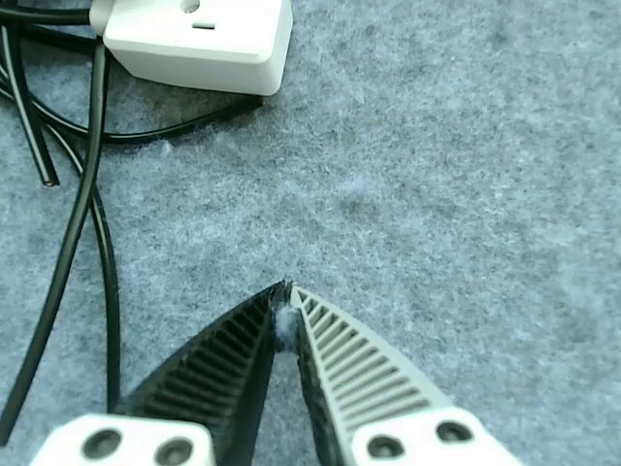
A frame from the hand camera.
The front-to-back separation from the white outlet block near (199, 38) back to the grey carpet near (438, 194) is two centimetres.
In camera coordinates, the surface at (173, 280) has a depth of sixteen centimetres.
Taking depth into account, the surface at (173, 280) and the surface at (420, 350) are nine centimetres apart.
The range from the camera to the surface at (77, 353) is sixteen centimetres.
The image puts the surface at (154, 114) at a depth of sixteen centimetres.
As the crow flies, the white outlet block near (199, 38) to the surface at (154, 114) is four centimetres.
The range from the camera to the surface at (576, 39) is sixteen centimetres.
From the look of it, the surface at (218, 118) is sixteen centimetres from the camera.
